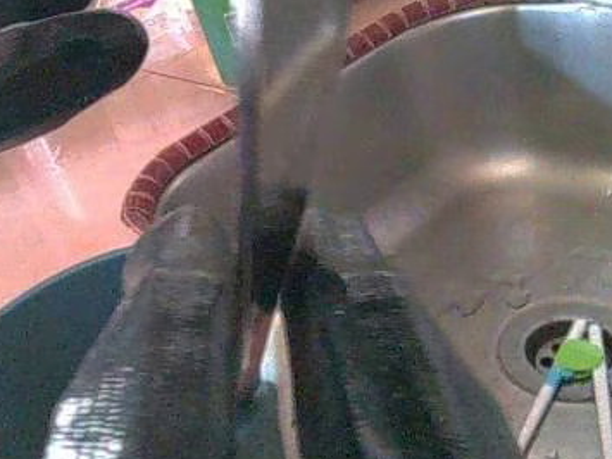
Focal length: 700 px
point (416,123) depth from viewpoint = 570 millimeters
point (109,85) camera depth = 186 millimeters
viewer distance to point (411,57) = 549 millimeters
